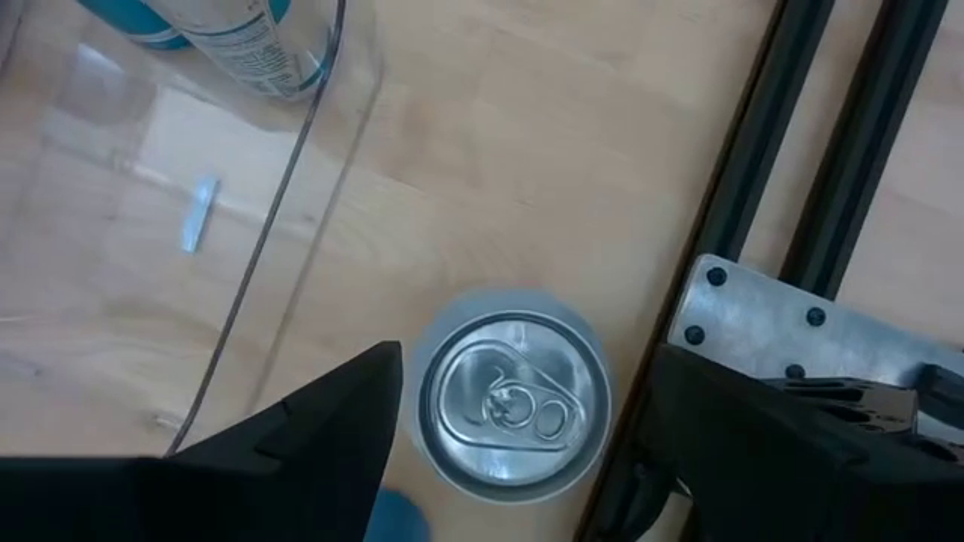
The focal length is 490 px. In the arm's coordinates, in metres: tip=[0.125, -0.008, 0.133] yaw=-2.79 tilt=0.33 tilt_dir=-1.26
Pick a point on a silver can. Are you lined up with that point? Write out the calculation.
Silver can: pixel (512, 395)
Where the gripper would land: (522, 337)
Gap right in the image ≈ -0.003 m
Gap up in the image ≈ -0.016 m
Image right, in the arm's axes = (cos(yaw), sin(yaw)) = (cos(-2.79), sin(-2.79)) = (-0.939, -0.344)
Image up, in the arm's axes = (-sin(yaw), cos(yaw)) = (0.344, -0.939)
Move = gap right · image right + gap up · image up = -0.003 · (-0.939, -0.344) + (-0.016) · (0.344, -0.939) = (-0.003, 0.016) m
New position = tip + move = (0.125, -0.008) + (-0.003, 0.016) = (0.122, 0.008) m
Distance to move = √((-0.003)² + 0.016²) = 0.016 m
Lined up (within 0.02 m)? 0.016 < 0.02, so yes
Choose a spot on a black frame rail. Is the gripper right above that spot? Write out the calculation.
Black frame rail: pixel (868, 149)
Where the gripper would land: (522, 337)
Gap right in the image ≈ 0.190 m
Gap up in the image ≈ 0.080 m
Image right, in the arm's axes = (cos(yaw), sin(yaw)) = (cos(-2.79), sin(-2.79)) = (-0.939, -0.344)
Image up, in the arm's axes = (-sin(yaw), cos(yaw)) = (0.344, -0.939)
Move = gap right · image right + gap up · image up = 0.190 · (-0.939, -0.344) + 0.080 · (0.344, -0.939) = (-0.151, -0.140) m
New position = tip + move = (0.125, -0.008) + (-0.151, -0.140) = (-0.026, -0.148) m
Distance to move = √((-0.151)² + (-0.140)²) = 0.206 m
Lined up (within 0.02 m)? 0.206 ≥ 0.02, so no
